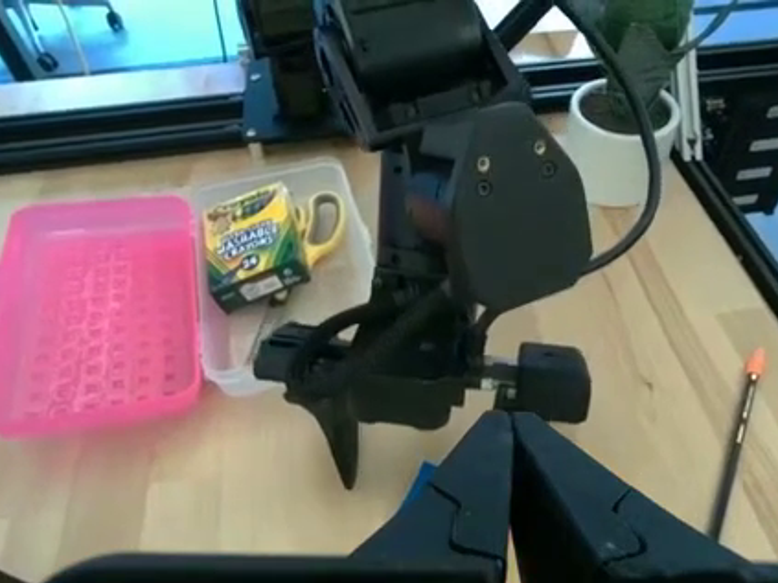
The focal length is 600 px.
How much jaw opening does the crayon box seen at (260, 241) require?
I'd estimate 79 mm.
What is the depth value of the yellow-handled scissors seen at (324, 221)?
Looks like 539 mm.
Measure the crayon box seen at (260, 241) to the yellow-handled scissors seen at (324, 221), straight line.
They're about 85 mm apart.
